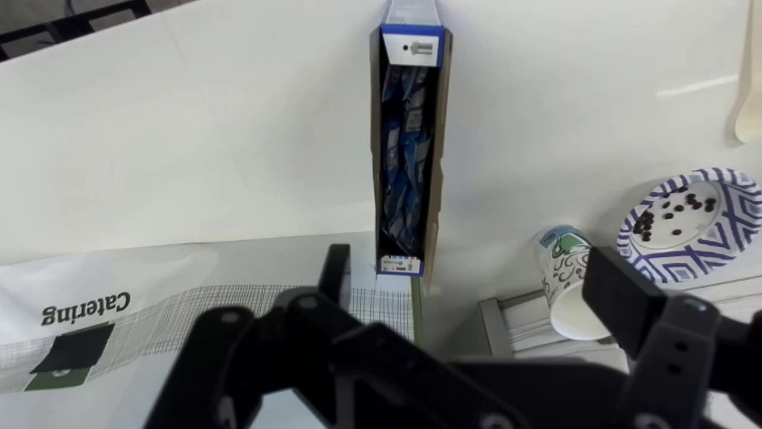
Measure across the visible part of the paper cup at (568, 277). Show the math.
Actual size ≈ 12.7 cm
Edges: (558, 226), (582, 340)
Size in pixels = √((582 - 558)² + (340 - 226)²) = 116 px
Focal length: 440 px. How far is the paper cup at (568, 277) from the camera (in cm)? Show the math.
Depth = focal length × actual size / size in pixels = 440 × 12.7 / 116 = 48.2 cm
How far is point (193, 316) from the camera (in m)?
0.425
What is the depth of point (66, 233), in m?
0.524
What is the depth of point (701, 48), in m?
0.400
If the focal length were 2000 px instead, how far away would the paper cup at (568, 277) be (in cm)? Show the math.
Depth = focal length × actual size / size in pixels = 2000 × 12.7 / 116 = 219.0 cm
